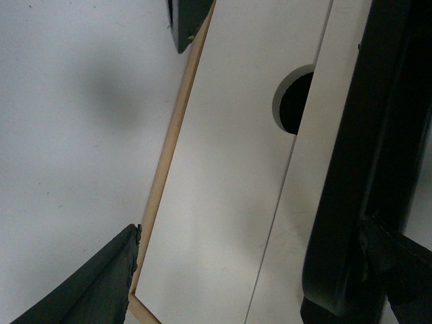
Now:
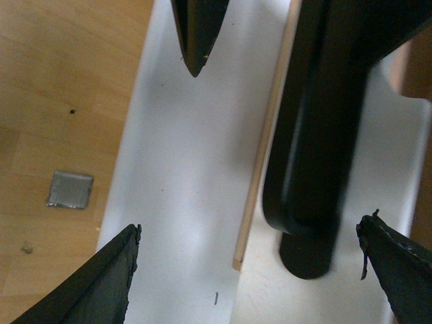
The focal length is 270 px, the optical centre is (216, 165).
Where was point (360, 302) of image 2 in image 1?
out of view
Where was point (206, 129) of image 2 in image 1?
[71, 91]
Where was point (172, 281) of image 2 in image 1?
out of view
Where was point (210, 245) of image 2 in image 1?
hidden
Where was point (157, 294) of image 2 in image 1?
out of view
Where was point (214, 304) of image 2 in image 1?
out of view
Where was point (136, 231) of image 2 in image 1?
on the gripper
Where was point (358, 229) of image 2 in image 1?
on the gripper
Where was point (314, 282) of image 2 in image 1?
out of view
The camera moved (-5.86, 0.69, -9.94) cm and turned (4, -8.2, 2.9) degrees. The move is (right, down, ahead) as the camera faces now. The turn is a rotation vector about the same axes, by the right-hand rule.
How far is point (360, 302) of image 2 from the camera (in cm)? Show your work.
Same point in image 1: out of view, so can't triangulate
Estimated depth ≈ 10.6 cm
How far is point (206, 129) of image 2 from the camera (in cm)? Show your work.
Same point in image 1: (71, 91)
Lens distortion: small
Corrected for the turn = (71, 91) rotated by (-4, 8.2, -2.9) degrees = (116, 121)
Disparity in x = 116 - 206 = -90 px
Pixels from centre = 116 - 216 = -100 px
Depth = (focal length · move right - pixels from centre · move ahead) / disparity = (270 · (-5.86) - (-100) · (-9.94)) / (-90) = (-1582.2 - 994) / (-90) = -2576.2 / (-90) = 28.6 cm
